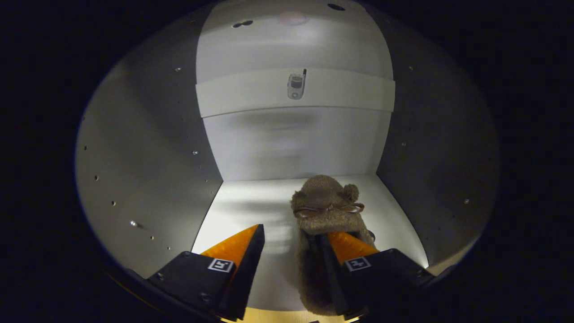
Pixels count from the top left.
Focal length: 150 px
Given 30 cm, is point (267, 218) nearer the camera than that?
Yes

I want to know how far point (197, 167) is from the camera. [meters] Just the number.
0.208

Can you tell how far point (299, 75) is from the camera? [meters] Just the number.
0.177

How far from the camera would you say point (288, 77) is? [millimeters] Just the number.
179

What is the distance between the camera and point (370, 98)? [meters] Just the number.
0.194

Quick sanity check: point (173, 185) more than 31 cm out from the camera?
No

